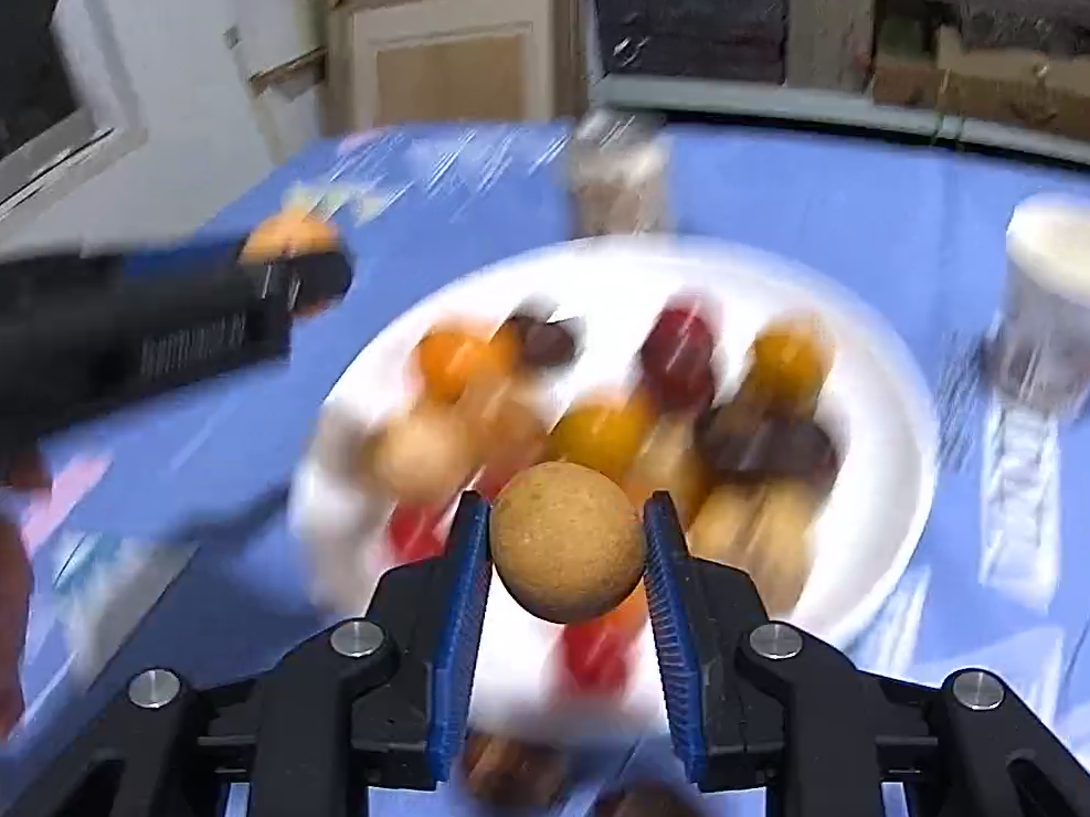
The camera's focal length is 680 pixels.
Prompt: The small round tan fruit at (565, 538) width?
a) 42 millimeters
b) 26 millimeters
Response: b

Prompt: How far back from the lens is the small round tan fruit at (565, 538)?
a) 304 millimeters
b) 108 millimeters
c) 181 millimeters
Response: b

